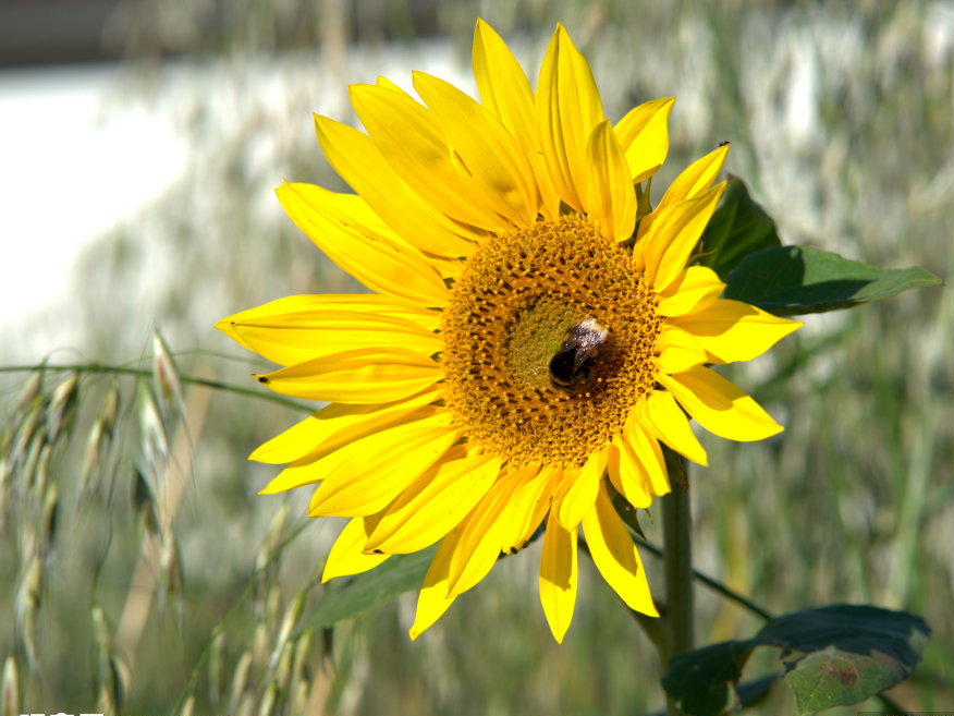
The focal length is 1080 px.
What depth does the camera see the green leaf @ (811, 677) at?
That's 24.6 cm.
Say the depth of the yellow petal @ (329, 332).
That's 29.0 cm.
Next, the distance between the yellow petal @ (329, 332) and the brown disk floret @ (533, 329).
Around 5.8 cm.
